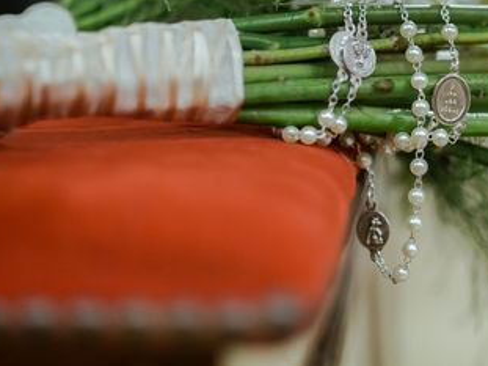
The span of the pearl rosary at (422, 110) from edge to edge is 6.7 cm.
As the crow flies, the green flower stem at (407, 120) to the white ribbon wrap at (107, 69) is 12.4 cm.
